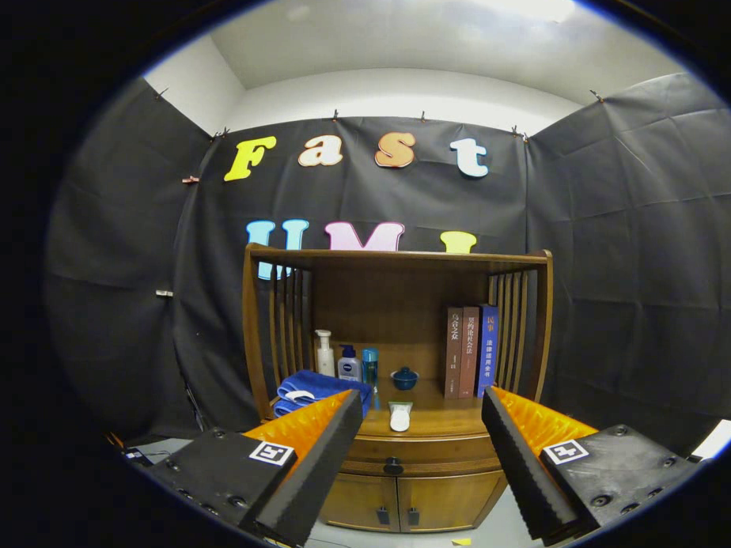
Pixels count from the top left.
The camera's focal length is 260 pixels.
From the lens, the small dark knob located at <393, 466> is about 0.35 metres away.
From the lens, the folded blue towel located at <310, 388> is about 0.49 metres away.
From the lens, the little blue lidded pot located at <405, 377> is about 0.60 metres away.
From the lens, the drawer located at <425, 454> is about 0.36 metres away.
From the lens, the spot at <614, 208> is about 0.58 metres away.
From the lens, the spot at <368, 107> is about 1.26 metres away.
